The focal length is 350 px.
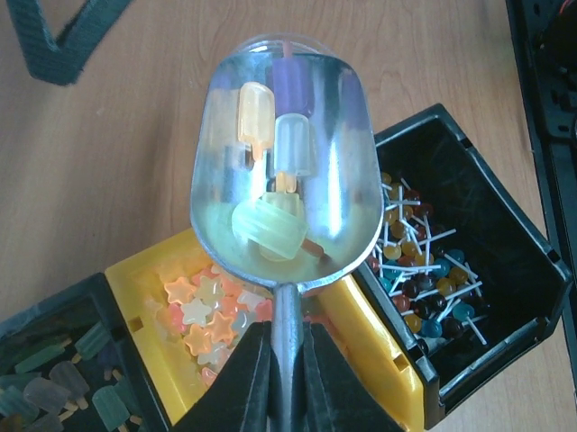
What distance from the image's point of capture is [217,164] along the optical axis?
11.4cm

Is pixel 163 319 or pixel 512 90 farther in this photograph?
pixel 512 90

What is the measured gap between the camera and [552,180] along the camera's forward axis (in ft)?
1.07

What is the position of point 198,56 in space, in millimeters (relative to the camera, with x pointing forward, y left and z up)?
(330, 81, 152)

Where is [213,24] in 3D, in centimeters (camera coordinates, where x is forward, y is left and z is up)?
(34.3, 7.0, 19.0)

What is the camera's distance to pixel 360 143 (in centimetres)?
11.7

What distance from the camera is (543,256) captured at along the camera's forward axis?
0.22m

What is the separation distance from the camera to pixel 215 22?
1.127ft

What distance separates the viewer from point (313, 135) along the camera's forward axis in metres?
0.12

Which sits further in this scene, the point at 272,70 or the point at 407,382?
the point at 407,382

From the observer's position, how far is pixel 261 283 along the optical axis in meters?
0.09

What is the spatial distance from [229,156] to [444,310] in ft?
0.75

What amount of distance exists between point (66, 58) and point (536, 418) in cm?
37.7

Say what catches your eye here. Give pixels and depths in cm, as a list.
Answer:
- small silver scoop [284,171]: 11.6 cm

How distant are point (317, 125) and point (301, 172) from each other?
1.8 cm

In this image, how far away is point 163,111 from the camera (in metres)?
0.31

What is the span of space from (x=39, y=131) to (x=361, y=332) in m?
0.30
